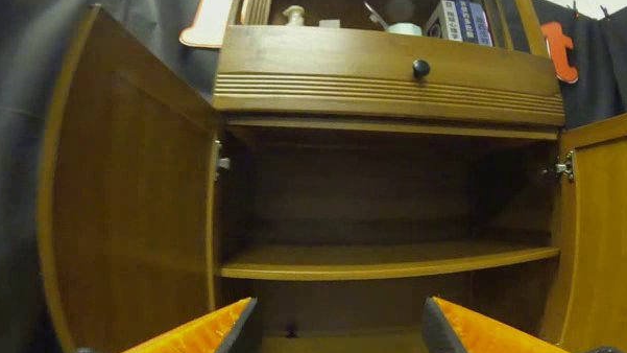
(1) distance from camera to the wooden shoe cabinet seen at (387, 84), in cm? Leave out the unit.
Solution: 38.7
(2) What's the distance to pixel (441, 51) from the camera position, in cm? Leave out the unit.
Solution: 39.4
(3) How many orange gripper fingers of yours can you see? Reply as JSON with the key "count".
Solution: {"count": 2}
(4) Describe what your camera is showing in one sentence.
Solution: A wooden cabinet stands with its doors open and its shelves mostly bare, with a drawer above, some books and small items on top, and my orange gripper fingers at the bottom.
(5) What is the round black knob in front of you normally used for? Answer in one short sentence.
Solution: It is normally used for pulling a drawer open.
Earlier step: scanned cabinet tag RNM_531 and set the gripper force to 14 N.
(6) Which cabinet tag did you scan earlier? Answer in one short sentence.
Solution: I scanned cabinet tag RNM_531.
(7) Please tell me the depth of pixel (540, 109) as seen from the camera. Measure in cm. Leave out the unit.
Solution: 38.6
